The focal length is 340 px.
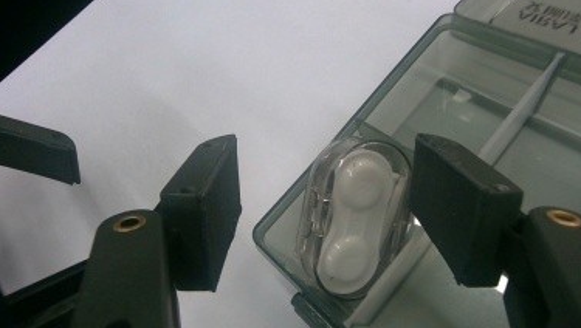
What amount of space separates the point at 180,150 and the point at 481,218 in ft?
0.605

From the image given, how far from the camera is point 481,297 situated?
0.433ft

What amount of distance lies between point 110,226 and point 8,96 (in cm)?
33.0

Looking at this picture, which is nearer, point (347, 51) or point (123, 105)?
point (347, 51)

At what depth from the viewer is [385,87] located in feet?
0.473

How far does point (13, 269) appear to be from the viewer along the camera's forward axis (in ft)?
0.723

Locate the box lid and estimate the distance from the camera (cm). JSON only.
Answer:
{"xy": [546, 11], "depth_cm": 15.7}

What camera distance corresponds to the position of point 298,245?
0.130 m

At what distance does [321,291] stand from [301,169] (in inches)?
3.07

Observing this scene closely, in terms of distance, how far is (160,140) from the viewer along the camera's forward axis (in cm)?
22.8

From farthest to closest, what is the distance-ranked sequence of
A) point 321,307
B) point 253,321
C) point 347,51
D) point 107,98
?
point 107,98 > point 347,51 > point 253,321 > point 321,307

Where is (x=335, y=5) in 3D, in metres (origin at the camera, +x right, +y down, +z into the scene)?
(0.031, -0.109, 0.230)

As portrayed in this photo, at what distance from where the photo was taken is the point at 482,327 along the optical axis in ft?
0.420

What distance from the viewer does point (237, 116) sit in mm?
215

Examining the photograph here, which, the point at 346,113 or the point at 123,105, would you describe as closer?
the point at 346,113

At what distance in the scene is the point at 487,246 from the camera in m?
0.075

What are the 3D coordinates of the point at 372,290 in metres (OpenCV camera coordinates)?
(0.028, 0.043, 0.112)

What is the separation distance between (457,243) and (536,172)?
0.096 meters

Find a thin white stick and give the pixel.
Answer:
[516,113]
